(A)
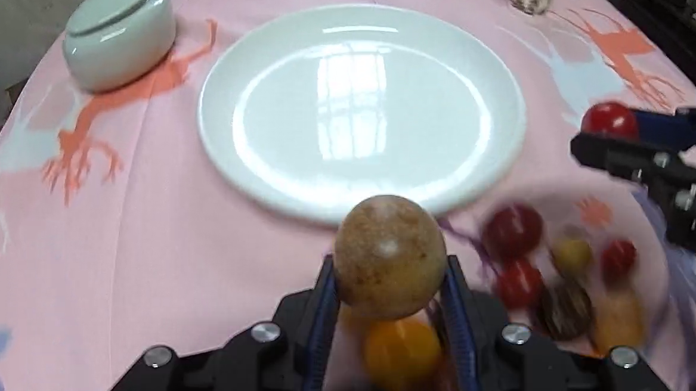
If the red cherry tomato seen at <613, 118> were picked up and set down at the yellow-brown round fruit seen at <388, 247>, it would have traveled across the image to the left.
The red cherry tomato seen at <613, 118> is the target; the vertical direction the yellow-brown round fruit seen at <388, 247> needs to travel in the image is up.
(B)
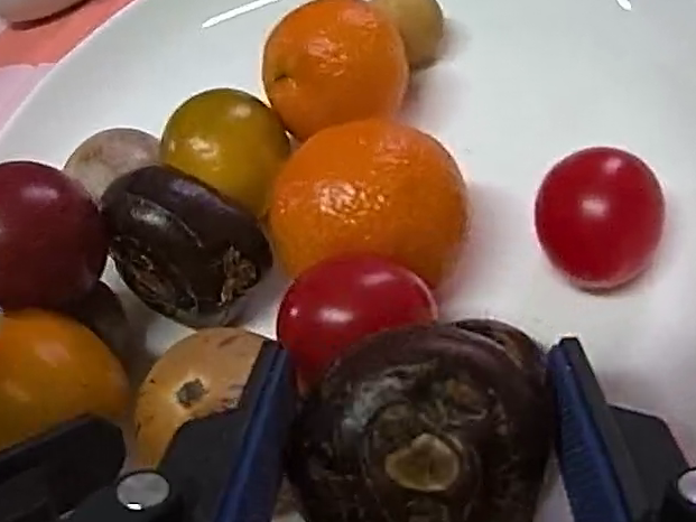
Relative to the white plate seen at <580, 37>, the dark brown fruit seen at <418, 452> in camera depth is closer.
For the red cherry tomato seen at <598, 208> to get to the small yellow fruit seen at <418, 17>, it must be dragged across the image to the left.
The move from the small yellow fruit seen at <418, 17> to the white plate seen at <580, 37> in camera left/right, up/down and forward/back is 5 cm right, 1 cm down and 1 cm back.
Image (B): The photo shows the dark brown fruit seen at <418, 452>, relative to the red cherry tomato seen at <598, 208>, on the left.
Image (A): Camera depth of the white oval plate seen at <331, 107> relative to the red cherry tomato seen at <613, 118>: farther.
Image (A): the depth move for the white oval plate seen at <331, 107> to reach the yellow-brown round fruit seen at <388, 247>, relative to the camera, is closer
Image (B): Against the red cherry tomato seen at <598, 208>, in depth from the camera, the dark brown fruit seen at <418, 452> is closer.
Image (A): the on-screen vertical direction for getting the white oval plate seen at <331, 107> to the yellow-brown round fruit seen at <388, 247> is down
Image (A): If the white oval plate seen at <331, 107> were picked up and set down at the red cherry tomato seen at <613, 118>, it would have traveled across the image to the right.
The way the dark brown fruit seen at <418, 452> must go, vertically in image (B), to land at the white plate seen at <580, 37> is up.
